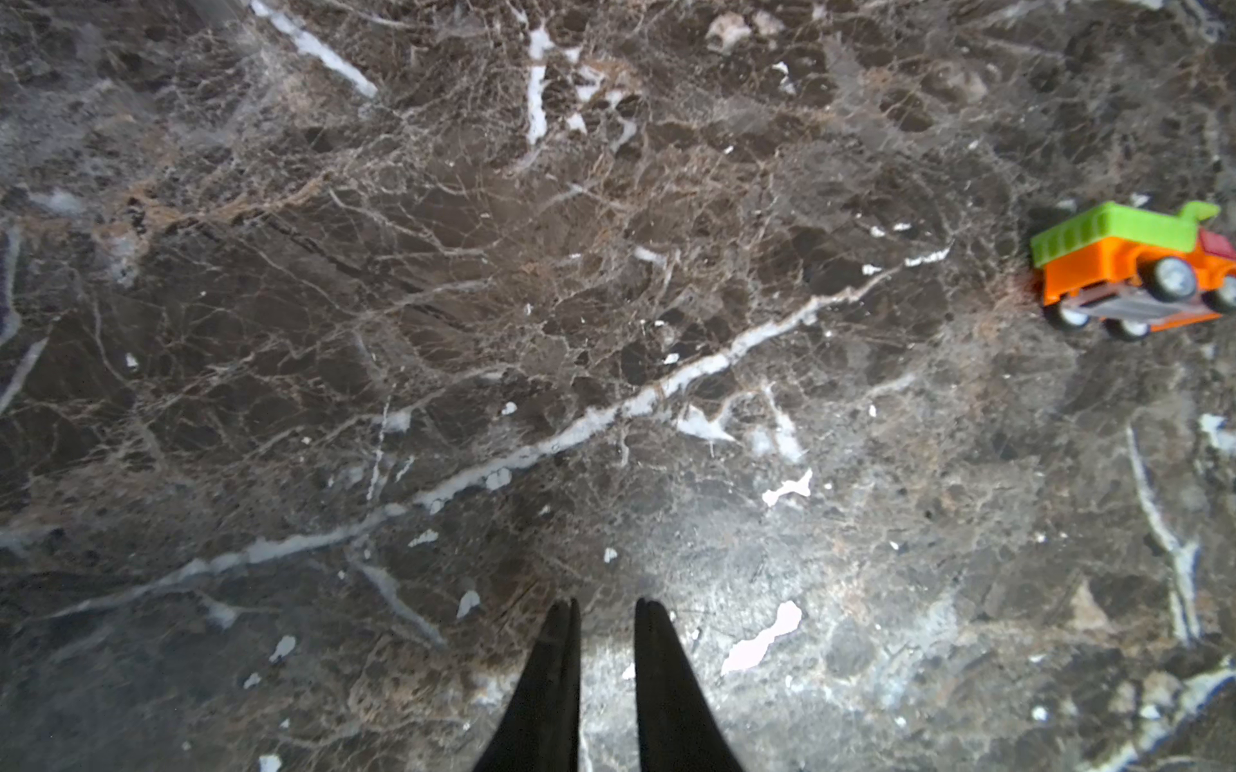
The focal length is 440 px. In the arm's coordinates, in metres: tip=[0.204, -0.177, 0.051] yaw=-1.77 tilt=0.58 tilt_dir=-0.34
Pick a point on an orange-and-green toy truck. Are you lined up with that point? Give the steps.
Orange-and-green toy truck: pixel (1117, 242)
Going straight down, the gripper lands at: (595, 561)
Error right in the picture ≈ 0.158 m
Error up in the picture ≈ 0.090 m
Picture right, in the arm's axes = (cos(yaw), sin(yaw)) = (cos(-1.77), sin(-1.77)) = (-0.198, -0.980)
Picture up, in the arm's axes = (-sin(yaw), cos(yaw)) = (0.980, -0.198)
Move = error right · picture right + error up · picture up = 0.158 · (-0.198, -0.980) + 0.090 · (0.980, -0.198) = (0.057, -0.173) m
Target = tip + move = (0.204, -0.177) + (0.057, -0.173) = (0.261, -0.350) m
Distance to move = √(0.057² + (-0.173)²) = 0.182 m
Lined up (within 0.02 m)? 0.182 ≥ 0.02, so no
